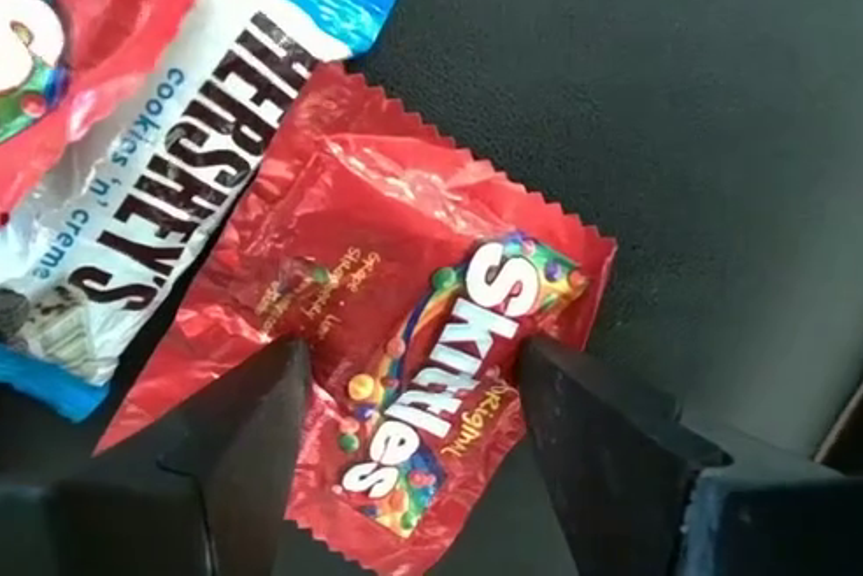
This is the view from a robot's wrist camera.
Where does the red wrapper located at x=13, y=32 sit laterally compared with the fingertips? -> 5.2 cm to the left, more or less.
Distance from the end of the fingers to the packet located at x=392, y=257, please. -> About 2.4 cm.
